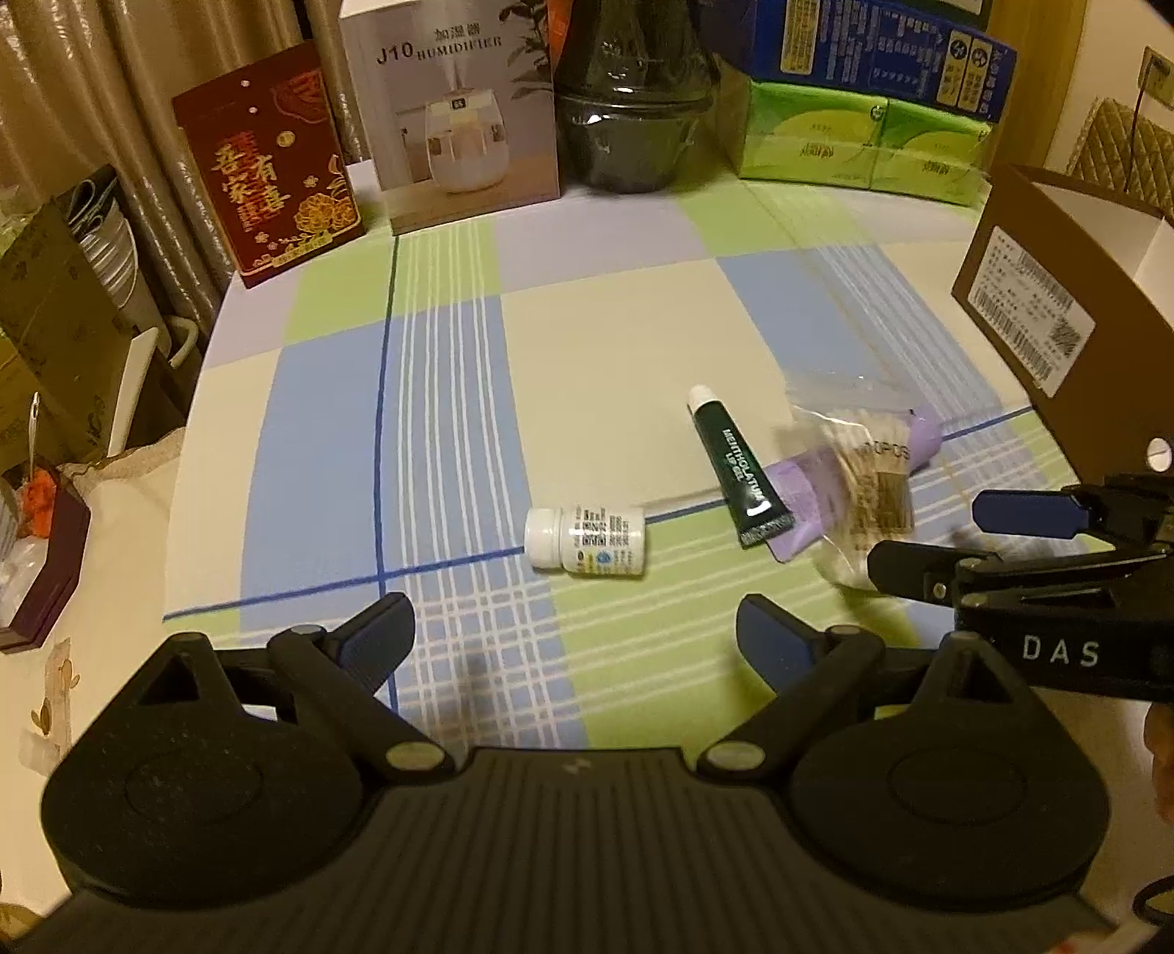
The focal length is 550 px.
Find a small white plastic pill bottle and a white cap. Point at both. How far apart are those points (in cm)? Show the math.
Small white plastic pill bottle: at (593, 541), depth ≈ 20.0 cm
White cap: at (544, 521), depth ≈ 20.5 cm
Gap in the image plane ≈ 2.0 cm
Depth gap = 20.5 - 20.0 = 0.5 cm
Distance = √(gap in the image plane² + depth gap²) = √(2.0² + 0.5²) = 2.1 cm
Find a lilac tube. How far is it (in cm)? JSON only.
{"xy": [808, 481], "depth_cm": 22.2}
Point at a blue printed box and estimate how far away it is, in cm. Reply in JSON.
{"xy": [882, 48], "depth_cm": 27.9}
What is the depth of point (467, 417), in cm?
26.1
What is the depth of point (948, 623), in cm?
19.0
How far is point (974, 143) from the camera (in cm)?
32.7
